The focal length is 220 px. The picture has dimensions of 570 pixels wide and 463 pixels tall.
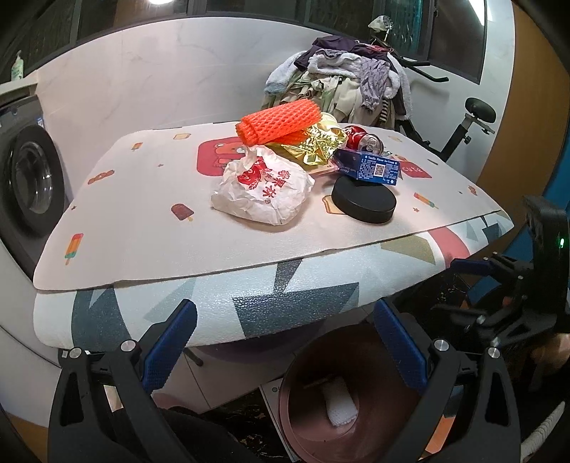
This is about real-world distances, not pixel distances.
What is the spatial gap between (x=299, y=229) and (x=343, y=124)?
586 millimetres

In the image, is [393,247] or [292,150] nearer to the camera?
[393,247]

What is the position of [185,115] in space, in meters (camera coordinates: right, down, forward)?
(-0.533, -0.660, 0.976)

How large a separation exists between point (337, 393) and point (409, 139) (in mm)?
851

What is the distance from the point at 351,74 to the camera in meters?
0.79

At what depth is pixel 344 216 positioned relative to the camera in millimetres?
274

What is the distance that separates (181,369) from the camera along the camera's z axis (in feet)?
1.69

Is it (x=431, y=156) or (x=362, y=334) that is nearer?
(x=362, y=334)

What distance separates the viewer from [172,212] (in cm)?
25.0

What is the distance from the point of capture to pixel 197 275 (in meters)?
0.19

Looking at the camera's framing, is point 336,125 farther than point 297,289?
Yes

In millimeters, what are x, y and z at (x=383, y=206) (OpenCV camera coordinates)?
(131, -39, 265)

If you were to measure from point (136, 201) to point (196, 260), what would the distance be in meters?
0.15

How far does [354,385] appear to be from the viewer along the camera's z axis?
40.9cm

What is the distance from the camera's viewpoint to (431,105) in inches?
42.84

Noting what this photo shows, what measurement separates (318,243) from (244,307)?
10.5cm

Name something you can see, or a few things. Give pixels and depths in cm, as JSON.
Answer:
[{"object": "tabletop", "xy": [149, 313], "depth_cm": 15.9}]

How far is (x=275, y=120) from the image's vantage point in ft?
0.91
